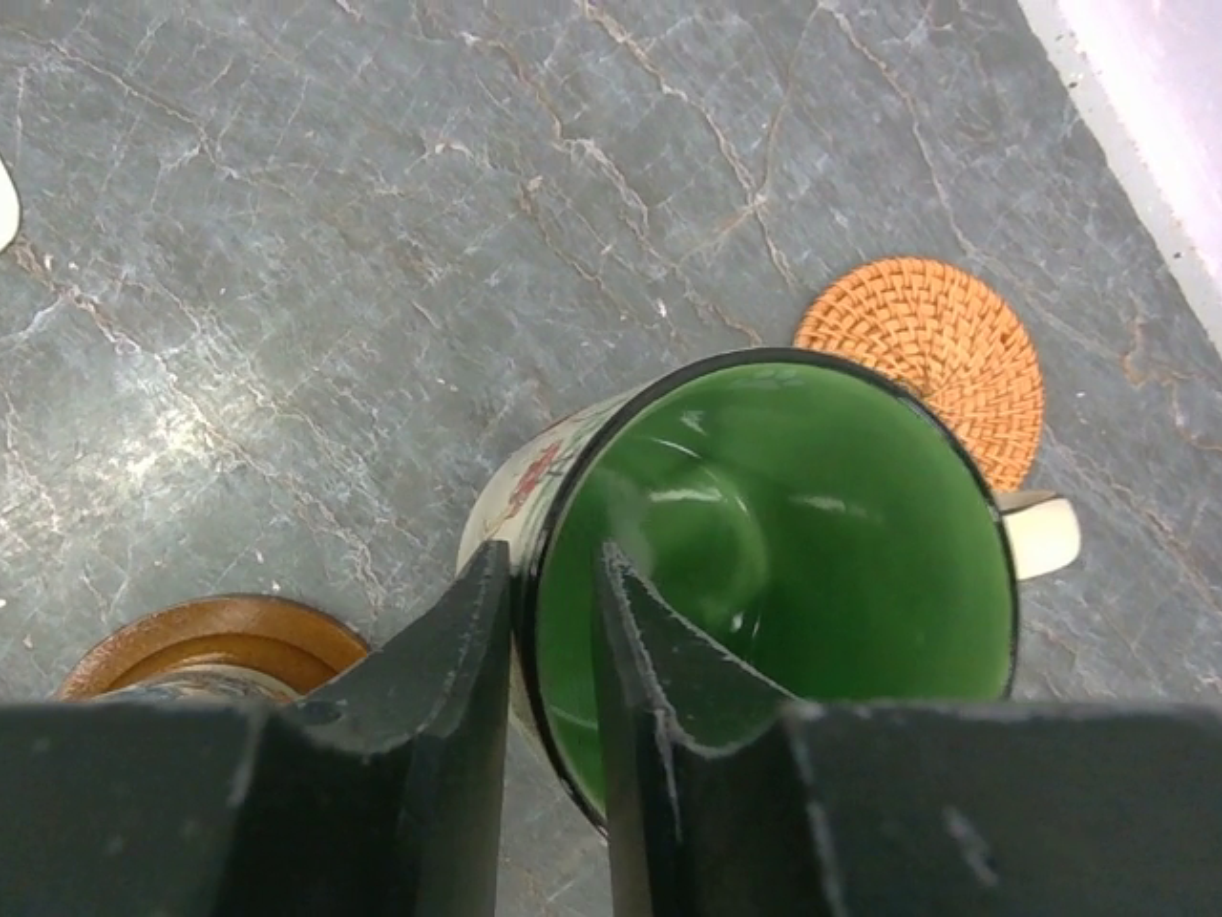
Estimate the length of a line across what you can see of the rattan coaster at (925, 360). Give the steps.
Physical size ≈ 9.2 cm
Edge pixels: (838, 277), (1042, 423)
Size in the image = √((1042 − 838)² + (423 − 277)²) = 251 px
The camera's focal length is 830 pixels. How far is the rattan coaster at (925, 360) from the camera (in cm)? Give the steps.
Depth = focal length × physical size / size in the image = 830 × 9.2 / 251 = 30.4 cm
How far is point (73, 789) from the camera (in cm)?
3.1
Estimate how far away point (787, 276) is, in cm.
28.9
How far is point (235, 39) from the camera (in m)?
0.261
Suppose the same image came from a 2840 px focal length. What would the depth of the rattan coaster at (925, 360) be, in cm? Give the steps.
Depth = focal length × physical size / size in the image = 2840 × 9.2 / 251 = 104.1 cm
